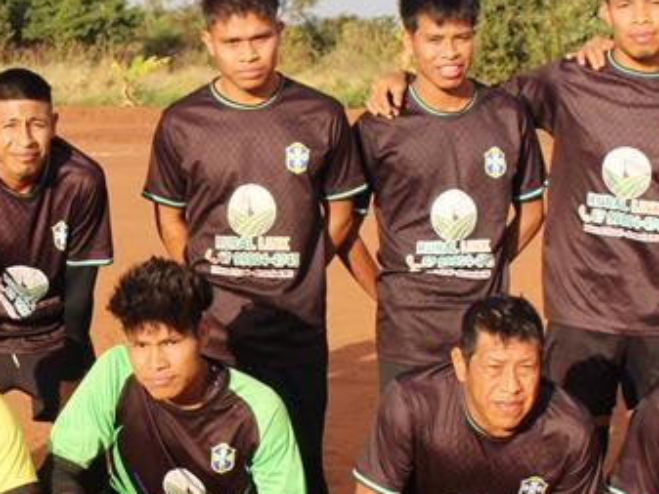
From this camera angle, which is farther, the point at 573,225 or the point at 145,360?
the point at 573,225

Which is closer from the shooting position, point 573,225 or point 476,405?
point 476,405

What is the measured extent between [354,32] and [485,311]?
1202 inches

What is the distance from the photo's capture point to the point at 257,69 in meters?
5.40

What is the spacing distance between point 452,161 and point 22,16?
35.8m

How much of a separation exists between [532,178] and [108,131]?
2008 cm

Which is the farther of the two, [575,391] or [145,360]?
[575,391]

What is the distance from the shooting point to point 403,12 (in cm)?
560

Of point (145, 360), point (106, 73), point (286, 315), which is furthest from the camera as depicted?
point (106, 73)

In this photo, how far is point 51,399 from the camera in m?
5.83

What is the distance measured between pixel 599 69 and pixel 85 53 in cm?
3157

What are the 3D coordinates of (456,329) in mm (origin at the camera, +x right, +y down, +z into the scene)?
(466, 305, 5569)

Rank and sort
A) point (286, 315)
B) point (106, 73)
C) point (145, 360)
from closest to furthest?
point (145, 360) → point (286, 315) → point (106, 73)

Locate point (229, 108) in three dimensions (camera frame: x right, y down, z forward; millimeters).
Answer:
(-365, -506, 5468)

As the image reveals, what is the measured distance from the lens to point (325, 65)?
32347 millimetres

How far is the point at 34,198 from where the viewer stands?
563 centimetres

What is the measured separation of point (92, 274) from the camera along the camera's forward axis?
5.76m

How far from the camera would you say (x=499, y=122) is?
560cm

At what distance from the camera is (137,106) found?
91.4 ft

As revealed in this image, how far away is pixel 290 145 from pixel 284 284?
507mm

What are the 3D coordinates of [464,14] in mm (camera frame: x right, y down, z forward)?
(479, -835, 5503)

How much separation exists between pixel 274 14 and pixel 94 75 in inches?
1029

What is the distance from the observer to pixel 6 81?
17.9 feet
